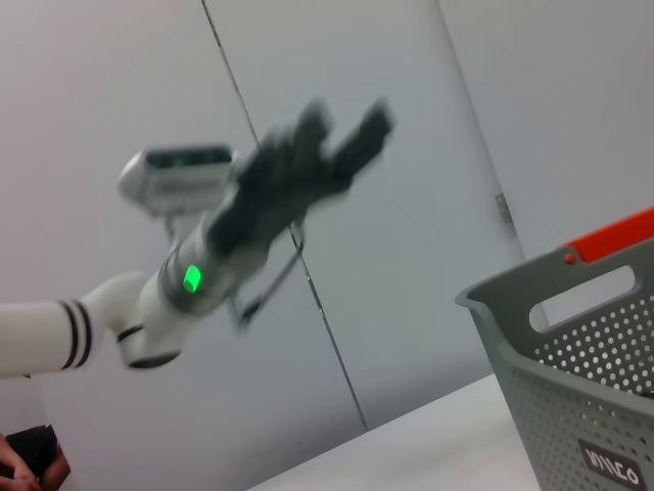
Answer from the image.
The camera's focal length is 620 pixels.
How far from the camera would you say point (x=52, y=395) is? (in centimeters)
Close to 86.4cm.

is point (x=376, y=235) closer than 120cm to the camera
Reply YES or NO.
YES

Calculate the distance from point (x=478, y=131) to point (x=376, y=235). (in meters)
About 0.204m, straight-line.

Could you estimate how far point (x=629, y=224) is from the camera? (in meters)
Somewhere near 0.565m.

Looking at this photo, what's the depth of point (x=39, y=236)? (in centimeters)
It's 84.3cm away.

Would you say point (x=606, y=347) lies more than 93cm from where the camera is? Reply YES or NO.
NO

